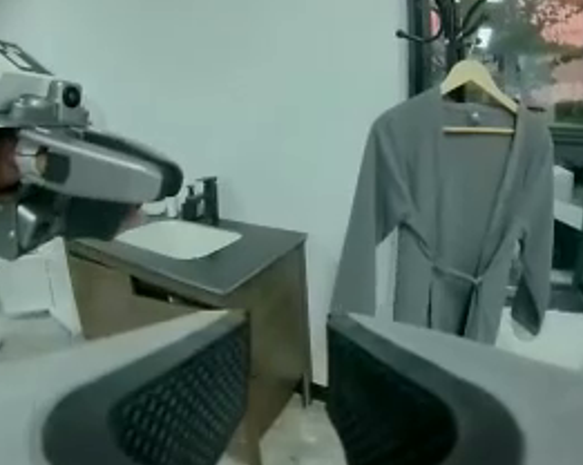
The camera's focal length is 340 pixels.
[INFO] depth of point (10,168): 7 inches
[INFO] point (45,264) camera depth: 71 inches
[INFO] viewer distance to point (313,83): 40 inches
